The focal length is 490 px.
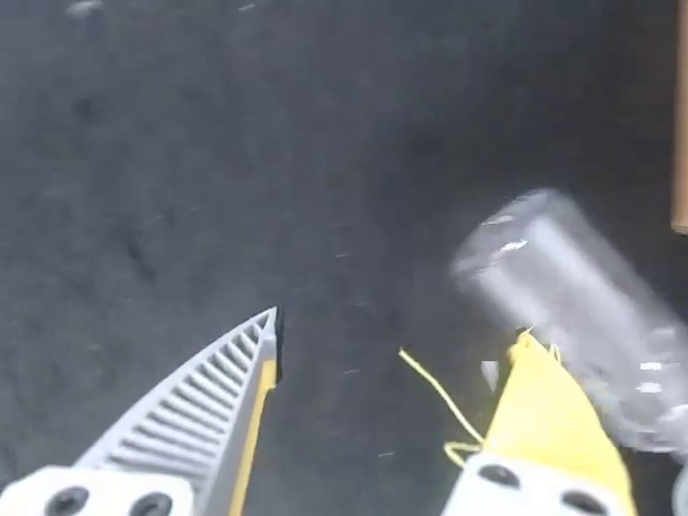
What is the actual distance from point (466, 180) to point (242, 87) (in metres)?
0.090

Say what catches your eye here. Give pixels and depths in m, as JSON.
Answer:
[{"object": "desk", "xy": [161, 161], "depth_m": 0.192}]

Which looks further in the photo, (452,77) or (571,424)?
(452,77)

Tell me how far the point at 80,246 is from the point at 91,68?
71 millimetres

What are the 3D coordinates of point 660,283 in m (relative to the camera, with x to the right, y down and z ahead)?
(0.118, 0.012, 0.176)

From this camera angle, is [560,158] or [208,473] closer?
[208,473]

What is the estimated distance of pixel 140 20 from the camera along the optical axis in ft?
0.609

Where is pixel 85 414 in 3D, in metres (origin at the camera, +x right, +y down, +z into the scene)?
(-0.108, 0.072, 0.215)

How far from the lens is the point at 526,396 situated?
102 millimetres

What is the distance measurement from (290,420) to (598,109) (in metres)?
0.165

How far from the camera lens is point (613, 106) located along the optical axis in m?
0.169

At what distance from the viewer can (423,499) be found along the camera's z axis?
201mm

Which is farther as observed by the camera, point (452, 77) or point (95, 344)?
point (95, 344)

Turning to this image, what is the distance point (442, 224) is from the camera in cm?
18.3

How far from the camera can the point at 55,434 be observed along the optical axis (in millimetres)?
219

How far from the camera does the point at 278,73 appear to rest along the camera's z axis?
7.14 inches

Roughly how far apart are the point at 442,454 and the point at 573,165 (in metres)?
0.122

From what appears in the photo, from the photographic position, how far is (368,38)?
0.576 ft
